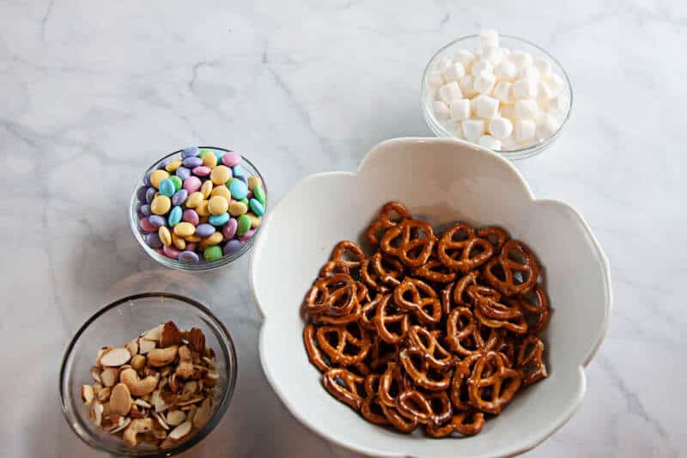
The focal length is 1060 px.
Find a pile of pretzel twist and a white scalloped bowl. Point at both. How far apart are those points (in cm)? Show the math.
Pile of pretzel twist: pixel (427, 324), depth: about 66.2 cm
White scalloped bowl: pixel (438, 203), depth: about 70.1 cm
Difference in the image plane: about 7.7 cm
Depth difference = 70.1 - 66.2 = 3.9 cm
Total distance = sqrt(difference in the image plane^2 + depth difference^2) = sqrt(7.7^2 + 3.9^2) = 8.6 cm
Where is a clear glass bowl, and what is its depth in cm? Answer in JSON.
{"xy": [124, 331], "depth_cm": 70.5}
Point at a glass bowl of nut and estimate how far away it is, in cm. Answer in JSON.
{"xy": [147, 375], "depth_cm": 66.9}
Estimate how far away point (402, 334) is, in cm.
65.3
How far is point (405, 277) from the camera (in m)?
0.681
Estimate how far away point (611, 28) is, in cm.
84.0
